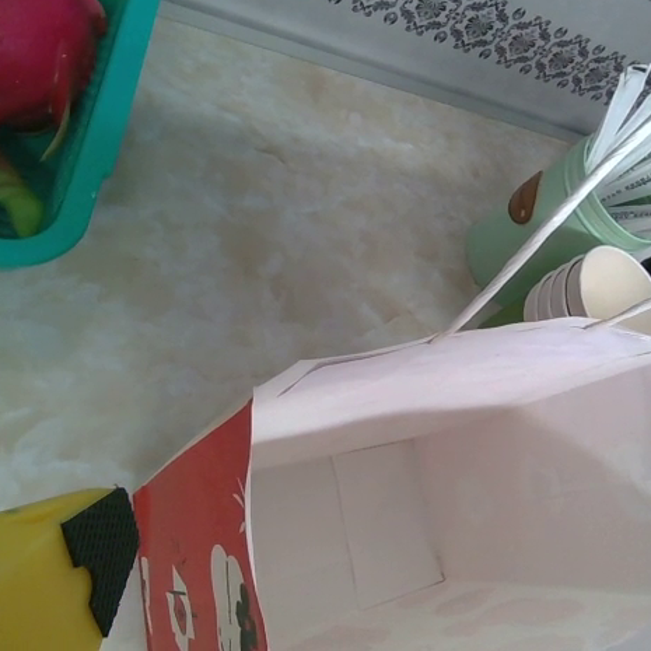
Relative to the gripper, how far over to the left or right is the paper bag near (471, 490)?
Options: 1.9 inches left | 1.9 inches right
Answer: 1.9 inches right
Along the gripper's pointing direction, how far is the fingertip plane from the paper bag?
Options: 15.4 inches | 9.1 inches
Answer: 9.1 inches
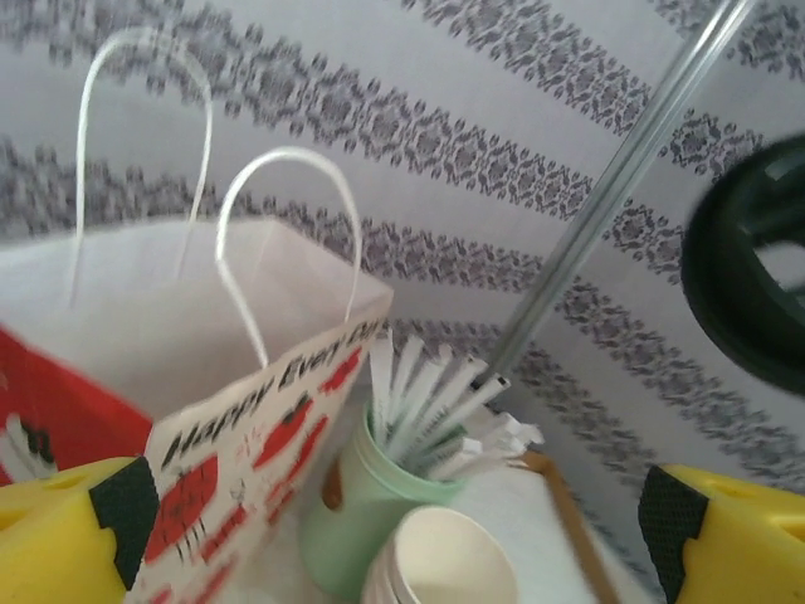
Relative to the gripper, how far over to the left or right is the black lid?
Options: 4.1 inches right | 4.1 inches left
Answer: 4.1 inches right
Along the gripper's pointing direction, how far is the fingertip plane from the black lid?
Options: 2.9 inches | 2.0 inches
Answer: 2.9 inches
